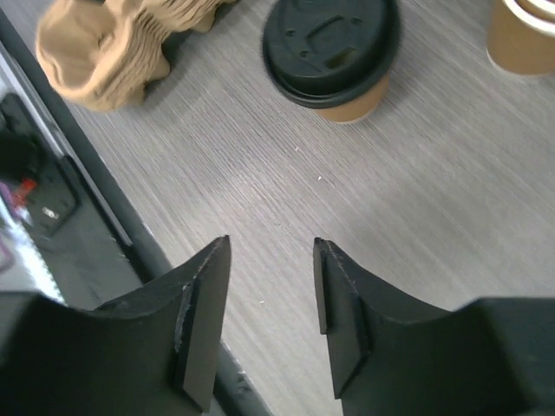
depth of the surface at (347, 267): 10.8 centimetres
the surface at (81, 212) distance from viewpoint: 39.2 centimetres
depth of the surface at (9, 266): 42.7 centimetres
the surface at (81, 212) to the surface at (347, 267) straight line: 38.0 centimetres
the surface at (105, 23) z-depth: 33.4 centimetres
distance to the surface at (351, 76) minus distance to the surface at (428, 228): -7.0 centimetres
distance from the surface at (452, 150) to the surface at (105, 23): 34.5 centimetres
